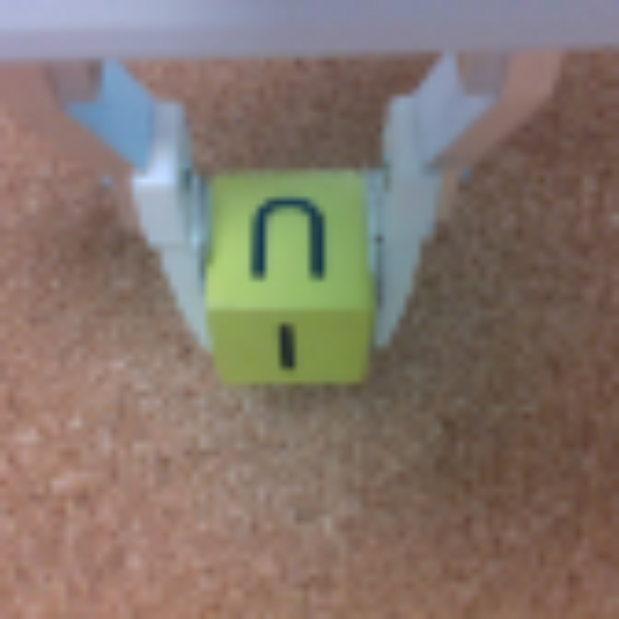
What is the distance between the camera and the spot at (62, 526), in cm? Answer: 21.2 centimeters
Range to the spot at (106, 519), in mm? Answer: 212 millimeters
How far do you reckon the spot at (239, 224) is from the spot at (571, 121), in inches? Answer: 6.2 inches
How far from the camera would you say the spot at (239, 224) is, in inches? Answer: 6.7 inches
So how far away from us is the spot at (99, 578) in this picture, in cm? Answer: 20.4 centimeters
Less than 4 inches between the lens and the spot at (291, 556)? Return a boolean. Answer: false
